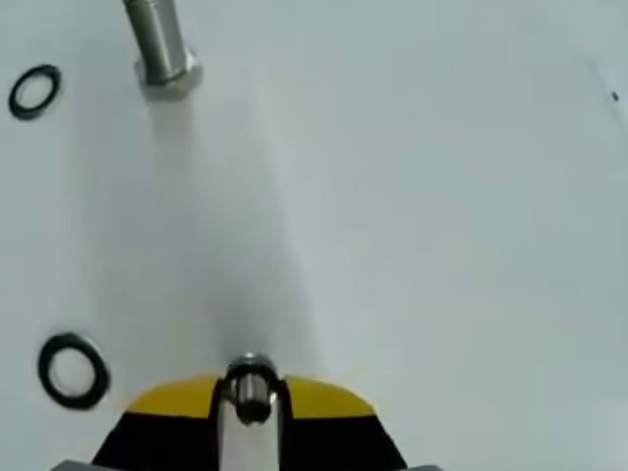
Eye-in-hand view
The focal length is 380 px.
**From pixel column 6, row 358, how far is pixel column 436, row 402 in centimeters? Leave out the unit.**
20

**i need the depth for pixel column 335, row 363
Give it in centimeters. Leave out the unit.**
15

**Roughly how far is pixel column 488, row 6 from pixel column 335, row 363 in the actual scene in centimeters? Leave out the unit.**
26

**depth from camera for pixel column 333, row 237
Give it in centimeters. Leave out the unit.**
16

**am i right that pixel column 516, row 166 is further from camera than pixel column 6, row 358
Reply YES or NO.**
YES

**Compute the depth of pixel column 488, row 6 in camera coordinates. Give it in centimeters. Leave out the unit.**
22

